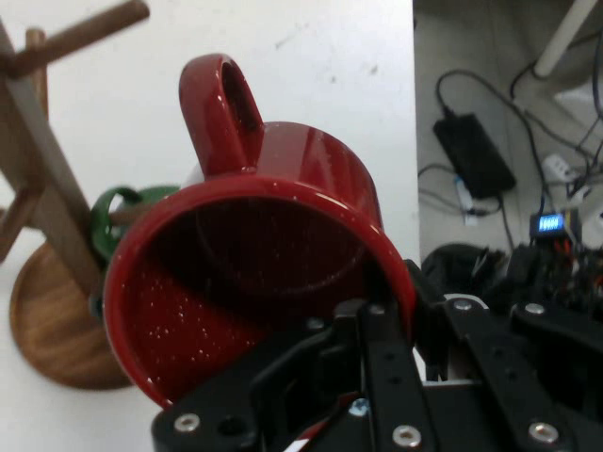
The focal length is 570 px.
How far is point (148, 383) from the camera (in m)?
0.18
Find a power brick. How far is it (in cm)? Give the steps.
Position in the image: (476, 154)
Edge pixels: (449, 116), (497, 195)
Apparent size = √((497 - 449)² + (195 - 116)²) = 92 px
Actual size ≈ 19.6 cm
Distance from the camera = focal length × actual size / apparent size = 570 × 19.6 / 92 = 121.4 cm
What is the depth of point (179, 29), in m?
0.59
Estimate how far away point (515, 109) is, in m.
1.26
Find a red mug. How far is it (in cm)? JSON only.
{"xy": [263, 273], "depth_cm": 23.3}
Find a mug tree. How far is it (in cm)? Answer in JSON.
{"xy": [42, 180], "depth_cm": 26.7}
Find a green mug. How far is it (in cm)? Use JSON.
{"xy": [101, 224], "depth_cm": 32.0}
